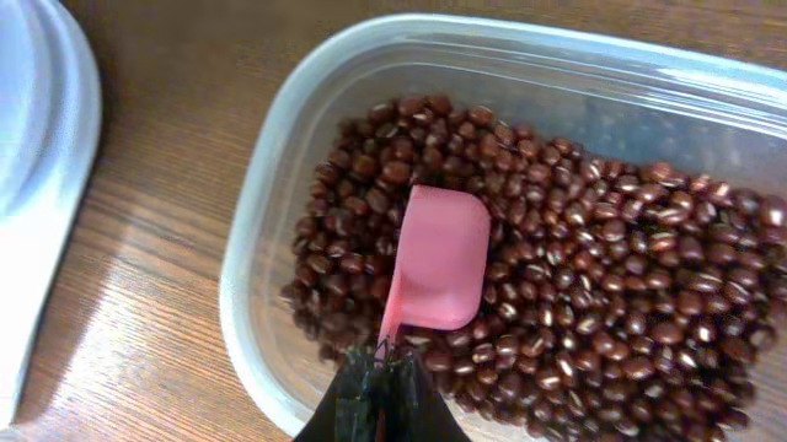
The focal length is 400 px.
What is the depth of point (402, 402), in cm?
6.7
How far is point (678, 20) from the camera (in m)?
0.161
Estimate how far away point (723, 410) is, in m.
0.111
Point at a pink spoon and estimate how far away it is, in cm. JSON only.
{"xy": [444, 238], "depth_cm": 11.8}
